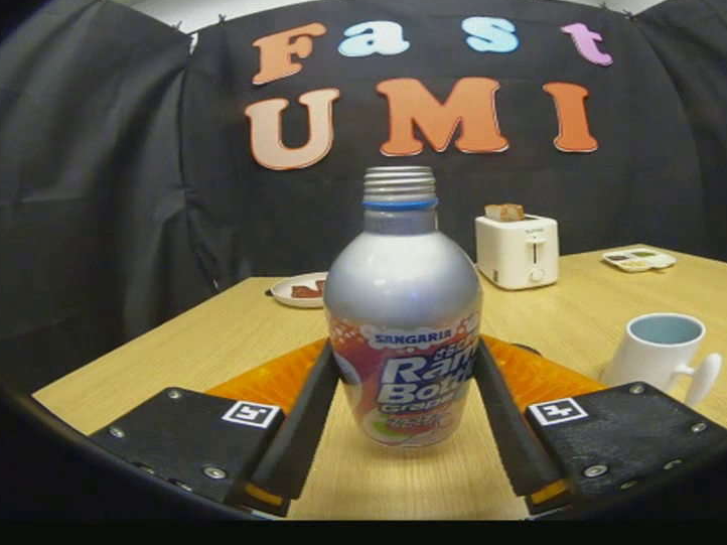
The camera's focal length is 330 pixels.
nearer item, the white toaster seen at (516, 249) vs the white cup seen at (656, 359):
the white cup
object width the silver bottle seen at (402, 293):
57 mm
distance between the white toaster seen at (516, 249) and the white cup seen at (656, 359):
414 mm
